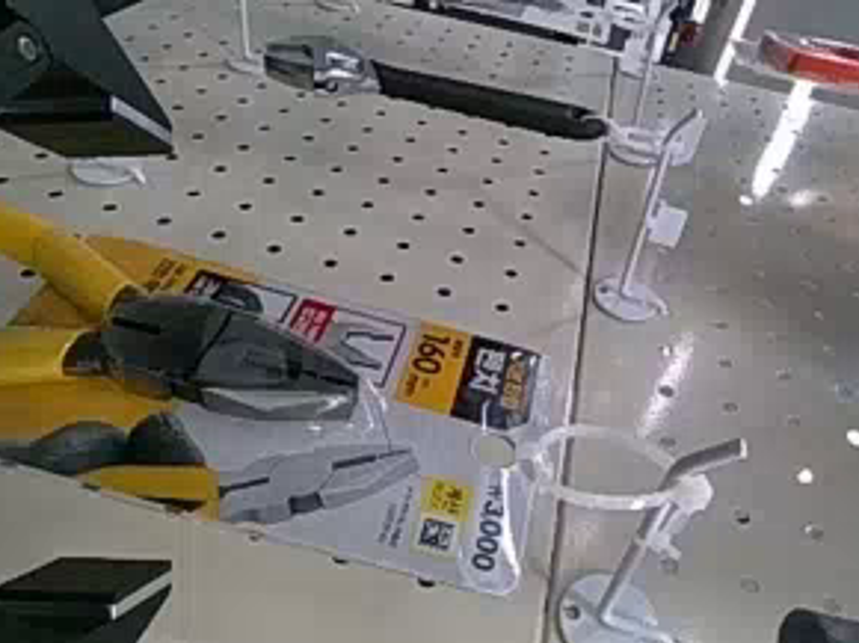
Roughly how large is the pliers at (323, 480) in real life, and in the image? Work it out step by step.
Real span ≈ 4.2 cm
Endpoints: (220, 499), (416, 465)
Span in pixels = √((416 - 220)² + (499 - 465)²) = 199 px
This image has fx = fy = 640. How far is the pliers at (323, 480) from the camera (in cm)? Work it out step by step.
Distance from the camera = focal length · real span / span in pixels = 640 · 4.2 / 199 = 13.5 cm
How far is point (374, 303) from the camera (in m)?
0.298
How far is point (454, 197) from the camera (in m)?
0.377
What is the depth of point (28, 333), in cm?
14.1
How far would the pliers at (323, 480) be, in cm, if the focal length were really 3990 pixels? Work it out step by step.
Distance from the camera = focal length · real span / span in pixels = 3990 · 4.2 / 199 = 84.2 cm
